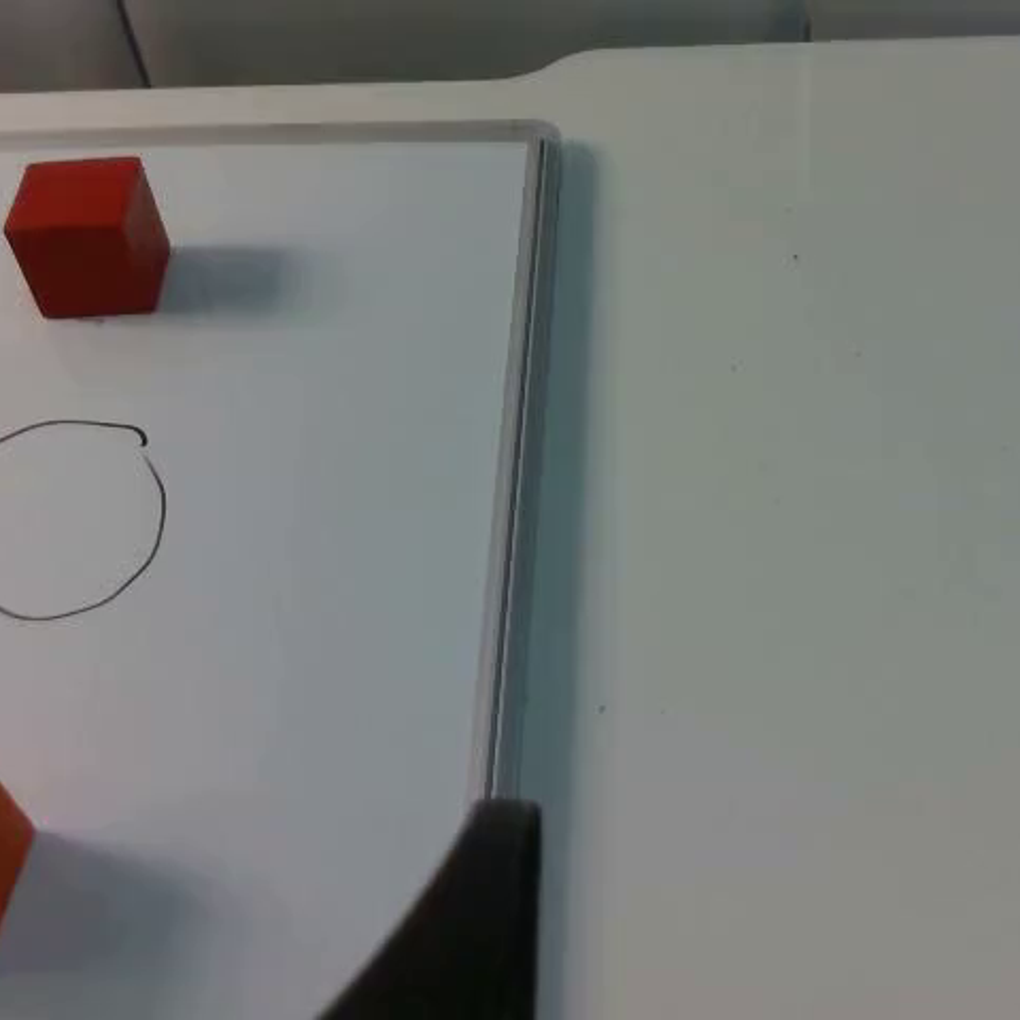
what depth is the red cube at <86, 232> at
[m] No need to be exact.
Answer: about 0.54 m
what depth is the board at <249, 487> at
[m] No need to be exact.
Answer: about 0.51 m
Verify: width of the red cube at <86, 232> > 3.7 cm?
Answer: yes
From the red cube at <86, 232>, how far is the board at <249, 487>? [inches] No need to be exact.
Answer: about 5 in
